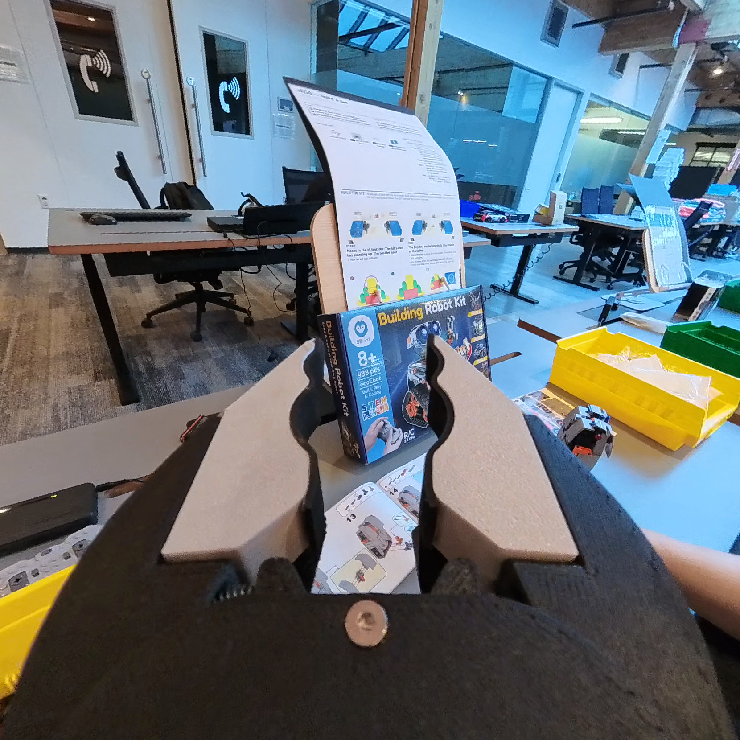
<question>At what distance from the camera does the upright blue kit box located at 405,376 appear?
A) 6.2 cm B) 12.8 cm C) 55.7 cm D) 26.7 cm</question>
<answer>C) 55.7 cm</answer>
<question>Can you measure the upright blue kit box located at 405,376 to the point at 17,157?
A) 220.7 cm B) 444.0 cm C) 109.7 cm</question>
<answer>B) 444.0 cm</answer>
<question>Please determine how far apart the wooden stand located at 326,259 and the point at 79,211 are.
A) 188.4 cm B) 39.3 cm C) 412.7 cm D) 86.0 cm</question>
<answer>A) 188.4 cm</answer>
